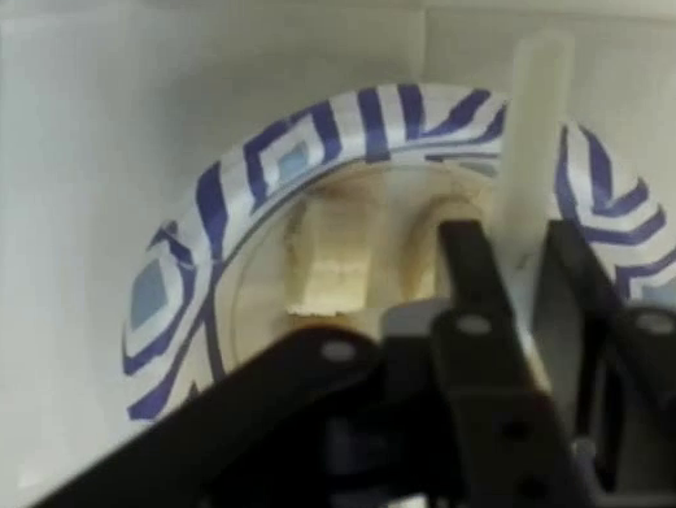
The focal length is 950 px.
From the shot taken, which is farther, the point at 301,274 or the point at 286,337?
the point at 301,274

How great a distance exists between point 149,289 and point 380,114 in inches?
2.92

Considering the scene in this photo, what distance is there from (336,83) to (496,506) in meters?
0.186

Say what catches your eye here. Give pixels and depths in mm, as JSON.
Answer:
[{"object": "pale fork", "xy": [532, 142], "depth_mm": 165}]

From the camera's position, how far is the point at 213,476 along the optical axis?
0.098 metres

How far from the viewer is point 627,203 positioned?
251 mm

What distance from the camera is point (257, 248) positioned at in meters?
0.265

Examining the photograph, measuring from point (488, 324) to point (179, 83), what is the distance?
0.501 ft

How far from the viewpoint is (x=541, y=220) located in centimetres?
16.6

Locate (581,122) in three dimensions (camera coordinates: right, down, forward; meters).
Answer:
(0.069, -0.037, 0.269)

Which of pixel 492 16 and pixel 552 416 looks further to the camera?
pixel 492 16

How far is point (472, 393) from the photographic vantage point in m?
0.106

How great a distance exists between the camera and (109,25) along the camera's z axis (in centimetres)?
24.8

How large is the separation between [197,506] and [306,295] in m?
0.169

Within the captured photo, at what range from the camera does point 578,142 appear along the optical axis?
0.246 metres

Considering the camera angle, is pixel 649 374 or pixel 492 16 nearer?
pixel 649 374

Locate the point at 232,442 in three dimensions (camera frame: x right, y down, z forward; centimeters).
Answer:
(-1.1, 2.0, 10.3)

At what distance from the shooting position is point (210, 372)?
0.273 metres
